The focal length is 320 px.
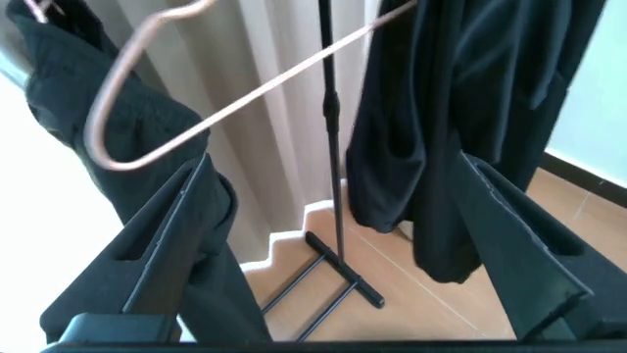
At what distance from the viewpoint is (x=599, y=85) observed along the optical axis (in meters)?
1.13

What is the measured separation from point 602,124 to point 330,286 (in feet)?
4.00

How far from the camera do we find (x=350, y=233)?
1377mm

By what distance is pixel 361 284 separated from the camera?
1.20 metres

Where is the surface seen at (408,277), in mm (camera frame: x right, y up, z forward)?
(379, -388, 1226)

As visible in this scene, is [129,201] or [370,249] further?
[370,249]

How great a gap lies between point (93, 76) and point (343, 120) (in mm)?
864

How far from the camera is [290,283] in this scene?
126.3 cm

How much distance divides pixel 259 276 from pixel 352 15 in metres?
1.02

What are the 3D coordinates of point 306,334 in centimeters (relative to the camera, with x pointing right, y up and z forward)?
(-1.6, -56.0, 111.7)

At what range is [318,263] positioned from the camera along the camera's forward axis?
130.5 centimetres

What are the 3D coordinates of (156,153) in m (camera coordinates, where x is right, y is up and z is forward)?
(-0.140, 0.022, 0.284)

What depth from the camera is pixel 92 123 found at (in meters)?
0.25

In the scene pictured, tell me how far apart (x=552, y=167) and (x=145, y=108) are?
172.8 centimetres

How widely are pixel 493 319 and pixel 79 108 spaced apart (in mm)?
1339

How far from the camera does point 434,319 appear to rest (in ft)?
3.71

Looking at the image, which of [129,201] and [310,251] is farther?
[310,251]

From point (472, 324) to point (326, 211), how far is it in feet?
2.37

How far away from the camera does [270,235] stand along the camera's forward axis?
138.4 centimetres

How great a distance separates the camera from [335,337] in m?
1.11

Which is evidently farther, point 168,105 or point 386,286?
point 386,286
